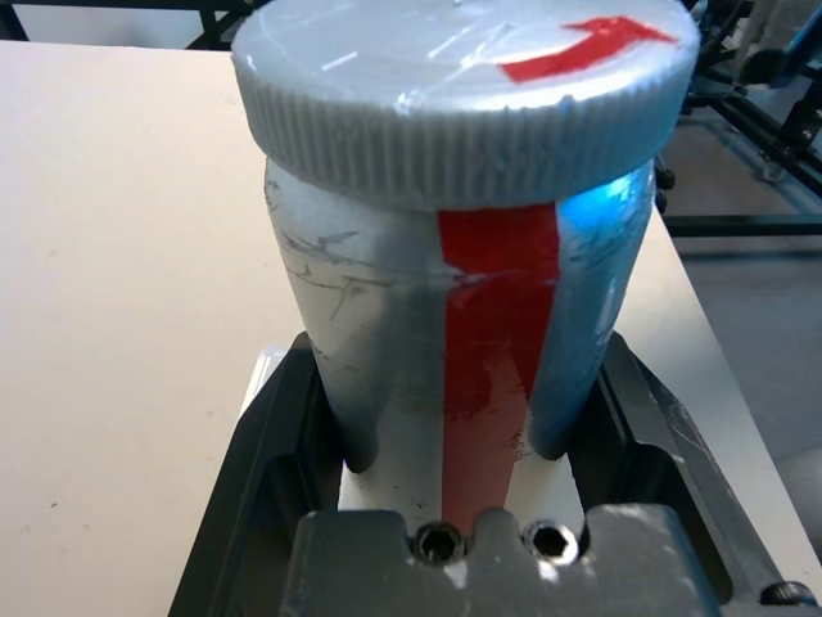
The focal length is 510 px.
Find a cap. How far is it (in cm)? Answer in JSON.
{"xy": [424, 103], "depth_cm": 4.7}
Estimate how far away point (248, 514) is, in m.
0.07
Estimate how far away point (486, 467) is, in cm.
8.7
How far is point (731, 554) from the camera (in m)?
0.06
